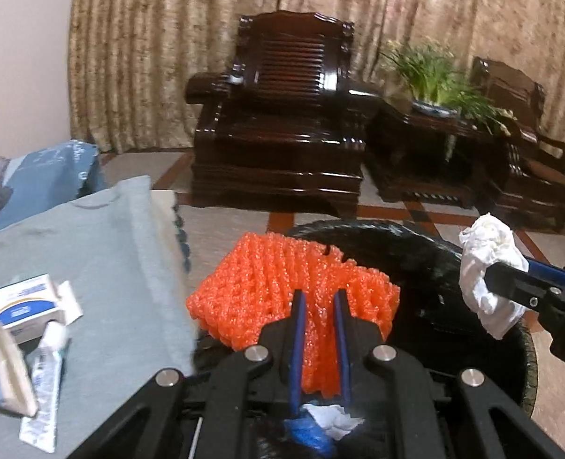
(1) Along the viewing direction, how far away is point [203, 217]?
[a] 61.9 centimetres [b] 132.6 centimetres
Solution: b
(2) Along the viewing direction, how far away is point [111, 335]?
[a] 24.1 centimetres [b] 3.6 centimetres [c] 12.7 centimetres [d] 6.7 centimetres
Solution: a
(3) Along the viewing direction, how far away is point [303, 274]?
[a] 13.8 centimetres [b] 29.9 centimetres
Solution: a
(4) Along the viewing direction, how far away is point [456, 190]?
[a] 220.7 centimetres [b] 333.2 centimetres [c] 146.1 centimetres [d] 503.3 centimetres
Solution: c
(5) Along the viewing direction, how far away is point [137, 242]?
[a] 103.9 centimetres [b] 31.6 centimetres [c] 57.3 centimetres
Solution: b
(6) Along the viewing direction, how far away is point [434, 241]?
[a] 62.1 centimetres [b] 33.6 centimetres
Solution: b
